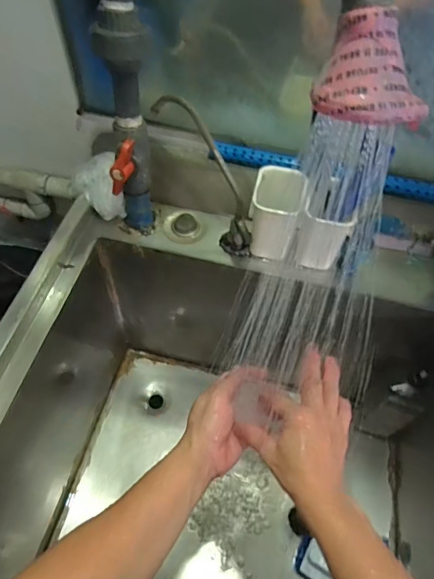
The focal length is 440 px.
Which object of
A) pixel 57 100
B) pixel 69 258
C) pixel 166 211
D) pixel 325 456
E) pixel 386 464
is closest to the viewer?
pixel 325 456

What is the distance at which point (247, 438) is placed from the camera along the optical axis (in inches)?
18.17

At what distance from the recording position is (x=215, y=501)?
2.714 ft

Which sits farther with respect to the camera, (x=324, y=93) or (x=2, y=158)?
(x=2, y=158)

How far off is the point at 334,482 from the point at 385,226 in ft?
1.130

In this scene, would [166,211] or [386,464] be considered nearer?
[166,211]

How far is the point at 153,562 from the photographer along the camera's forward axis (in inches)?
14.84

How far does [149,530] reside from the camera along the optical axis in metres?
0.376

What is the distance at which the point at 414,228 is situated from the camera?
1.920 feet

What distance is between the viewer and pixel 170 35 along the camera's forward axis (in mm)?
644

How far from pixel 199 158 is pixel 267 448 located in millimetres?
474

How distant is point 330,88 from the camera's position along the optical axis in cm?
25.4

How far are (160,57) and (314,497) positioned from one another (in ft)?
2.024

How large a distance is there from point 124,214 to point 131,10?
0.278 m

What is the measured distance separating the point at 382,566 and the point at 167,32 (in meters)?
0.695

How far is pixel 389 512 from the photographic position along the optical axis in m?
0.831

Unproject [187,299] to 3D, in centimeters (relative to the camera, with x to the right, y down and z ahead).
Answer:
(-7.2, 2.4, 105.2)

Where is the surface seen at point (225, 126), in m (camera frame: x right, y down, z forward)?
(0.013, -0.252, 0.673)

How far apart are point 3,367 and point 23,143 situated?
30.99 inches

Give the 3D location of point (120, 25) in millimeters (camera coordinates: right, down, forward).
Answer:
(-112, -306, 507)

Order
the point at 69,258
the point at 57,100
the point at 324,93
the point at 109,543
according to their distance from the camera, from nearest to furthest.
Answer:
1. the point at 324,93
2. the point at 109,543
3. the point at 69,258
4. the point at 57,100

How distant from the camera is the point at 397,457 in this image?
88.2cm
